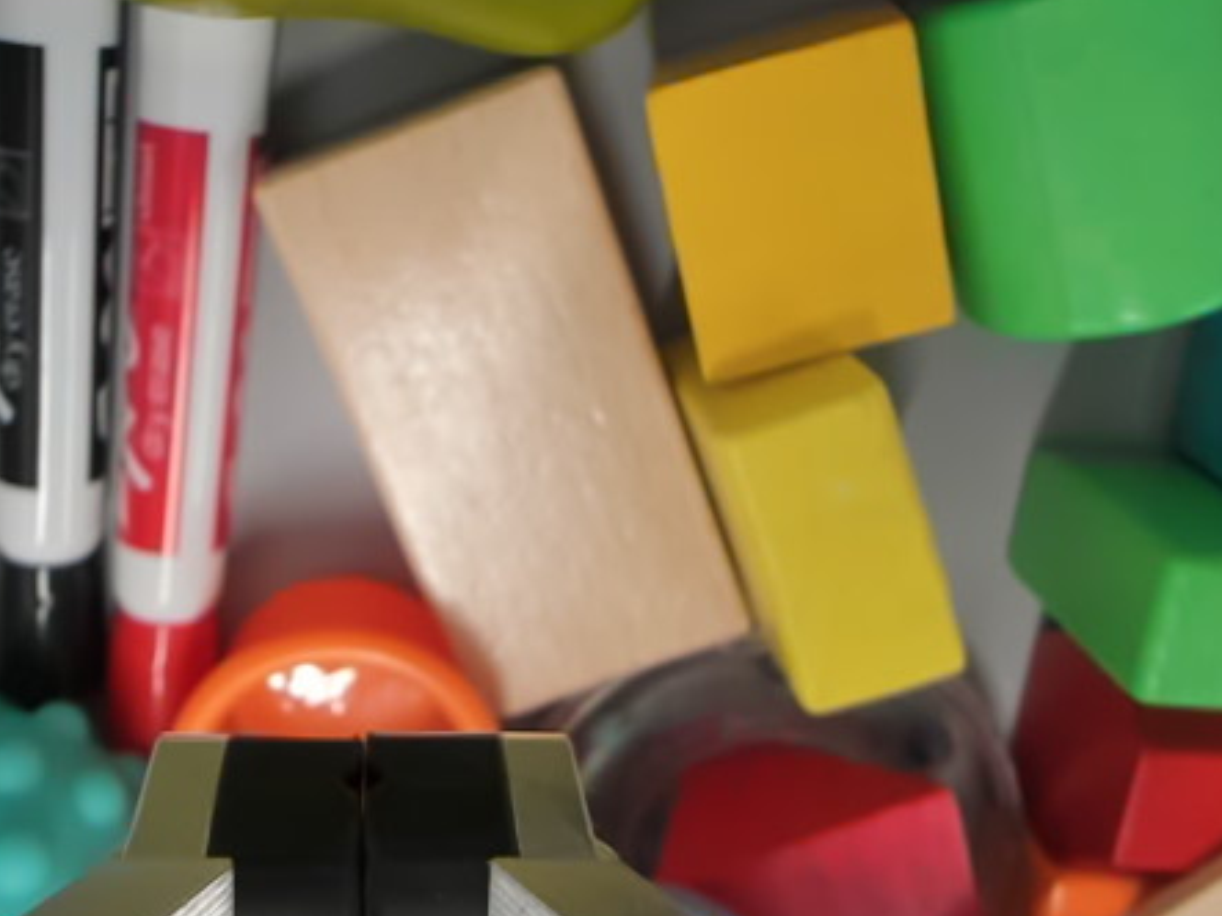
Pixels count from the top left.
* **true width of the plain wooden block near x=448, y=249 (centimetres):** 4.3
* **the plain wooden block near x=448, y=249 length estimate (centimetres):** 8.8
